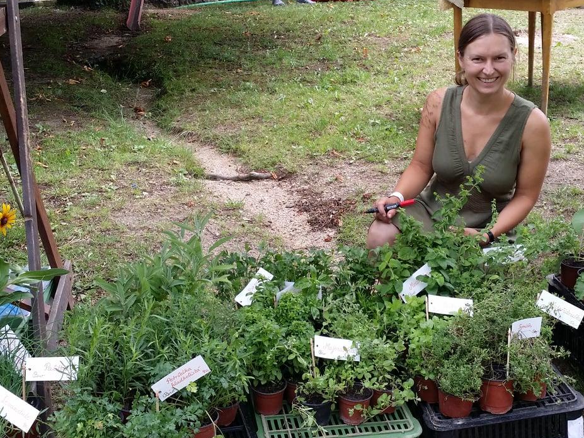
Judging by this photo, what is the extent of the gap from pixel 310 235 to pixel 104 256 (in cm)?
105

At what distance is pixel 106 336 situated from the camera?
218 centimetres

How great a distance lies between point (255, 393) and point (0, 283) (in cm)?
83

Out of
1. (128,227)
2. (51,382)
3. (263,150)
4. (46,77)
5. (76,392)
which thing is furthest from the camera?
(46,77)

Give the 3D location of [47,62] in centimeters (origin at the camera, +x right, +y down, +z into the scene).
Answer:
(-228, -146, 746)

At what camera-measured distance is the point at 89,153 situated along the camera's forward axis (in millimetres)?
5300

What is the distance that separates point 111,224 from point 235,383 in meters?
2.24

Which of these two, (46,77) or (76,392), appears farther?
(46,77)

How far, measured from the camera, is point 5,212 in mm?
2610

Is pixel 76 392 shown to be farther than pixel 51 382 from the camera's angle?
No

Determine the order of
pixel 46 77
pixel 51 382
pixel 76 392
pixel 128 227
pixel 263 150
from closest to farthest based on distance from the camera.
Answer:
pixel 76 392 → pixel 51 382 → pixel 128 227 → pixel 263 150 → pixel 46 77

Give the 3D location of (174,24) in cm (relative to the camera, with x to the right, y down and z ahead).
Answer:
(-130, -214, 885)

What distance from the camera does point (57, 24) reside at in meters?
8.94

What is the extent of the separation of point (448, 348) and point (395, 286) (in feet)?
1.20

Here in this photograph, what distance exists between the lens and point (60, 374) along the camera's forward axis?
7.14 feet

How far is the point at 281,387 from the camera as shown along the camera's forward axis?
7.70 feet

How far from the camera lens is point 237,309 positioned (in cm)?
251

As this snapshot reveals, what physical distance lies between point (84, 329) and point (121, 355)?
0.13 meters

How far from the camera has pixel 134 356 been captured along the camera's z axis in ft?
7.02

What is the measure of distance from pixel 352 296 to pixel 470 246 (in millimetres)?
432

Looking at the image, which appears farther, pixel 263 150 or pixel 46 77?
pixel 46 77

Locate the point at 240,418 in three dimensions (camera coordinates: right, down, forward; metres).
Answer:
(-0.15, 0.58, 2.34)

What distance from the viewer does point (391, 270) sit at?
2637 millimetres
